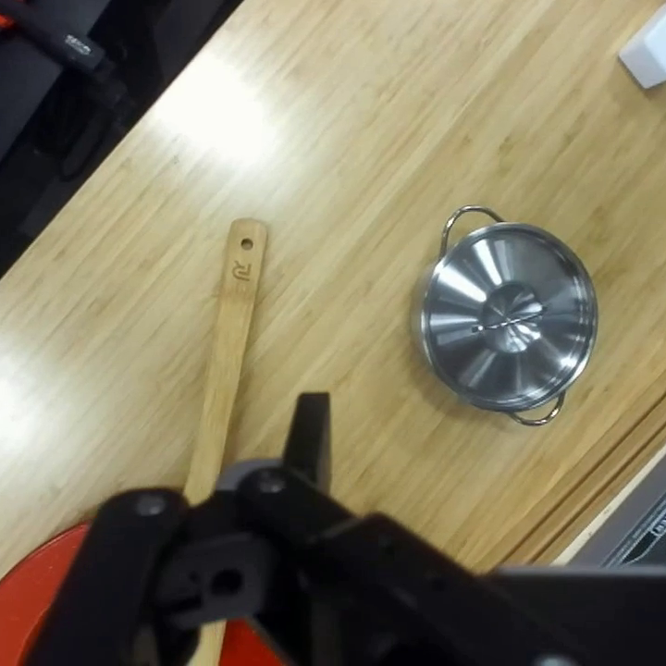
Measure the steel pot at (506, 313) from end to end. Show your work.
Real size ≈ 12.0 cm
Endpoints: (472, 405), (541, 229)
Size in the image = √((541 − 472)² + (405 − 229)²) = 189 px
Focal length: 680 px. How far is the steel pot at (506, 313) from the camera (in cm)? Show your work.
Depth = focal length × real size ÷ size in the image = 680 × 12.0 ÷ 189 = 43.2 cm
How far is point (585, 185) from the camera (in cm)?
49.8
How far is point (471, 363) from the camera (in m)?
0.429
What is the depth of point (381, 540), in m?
0.094
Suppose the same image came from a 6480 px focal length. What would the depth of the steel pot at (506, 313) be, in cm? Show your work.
Depth = focal length × real size ÷ size in the image = 6480 × 12.0 ÷ 189 = 411.4 cm
